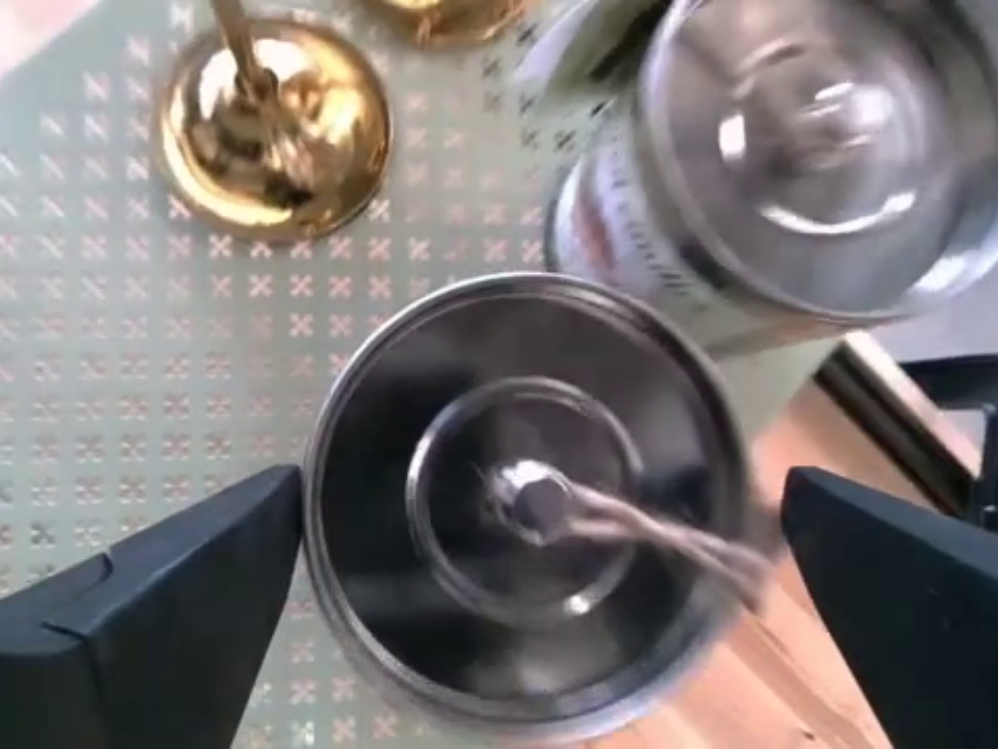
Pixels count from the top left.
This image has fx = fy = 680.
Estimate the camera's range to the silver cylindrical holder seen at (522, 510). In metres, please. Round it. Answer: 0.10 m
